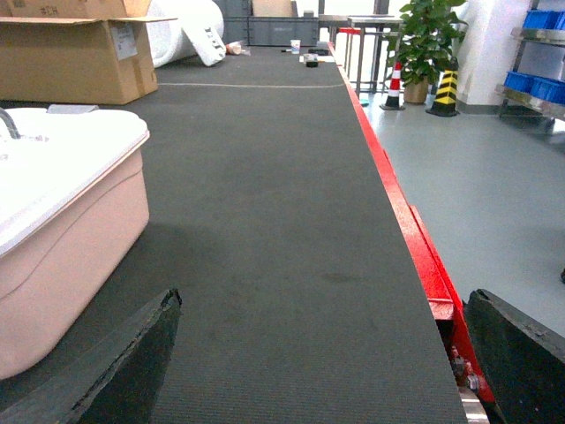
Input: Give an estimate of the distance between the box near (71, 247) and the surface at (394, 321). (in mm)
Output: 323mm
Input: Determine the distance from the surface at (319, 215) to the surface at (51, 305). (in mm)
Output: 362mm
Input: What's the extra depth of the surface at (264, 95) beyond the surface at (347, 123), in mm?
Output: 292mm
